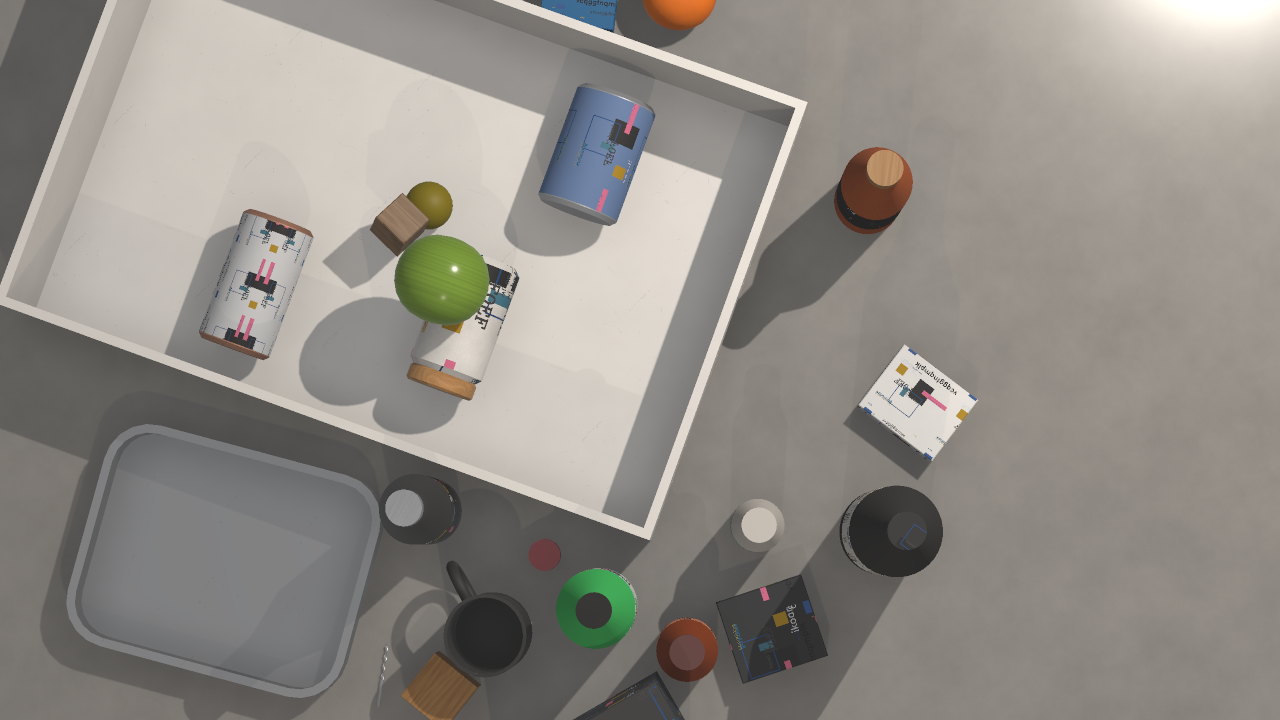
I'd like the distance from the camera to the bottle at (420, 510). roughly 2.37 m
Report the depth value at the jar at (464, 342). roughly 2.54 m
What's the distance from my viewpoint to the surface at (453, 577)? roughly 2.51 m
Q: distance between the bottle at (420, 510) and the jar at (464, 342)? roughly 0.22 m
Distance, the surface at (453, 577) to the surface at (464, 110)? roughly 0.43 m
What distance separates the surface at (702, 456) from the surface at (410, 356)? roughly 0.28 m
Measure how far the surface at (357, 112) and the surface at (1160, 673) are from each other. roughly 0.88 m
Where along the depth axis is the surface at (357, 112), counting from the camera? roughly 2.62 m
